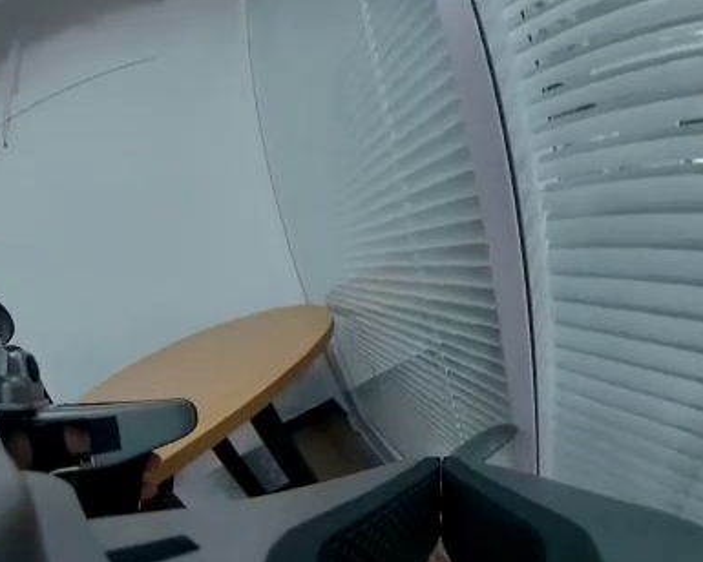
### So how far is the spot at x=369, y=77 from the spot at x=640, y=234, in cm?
36.1 centimeters

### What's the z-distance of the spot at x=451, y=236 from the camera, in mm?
276 millimeters

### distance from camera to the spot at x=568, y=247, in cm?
15.3 centimeters

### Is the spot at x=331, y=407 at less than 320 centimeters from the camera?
yes

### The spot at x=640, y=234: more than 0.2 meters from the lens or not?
no

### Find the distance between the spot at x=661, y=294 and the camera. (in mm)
95 millimeters

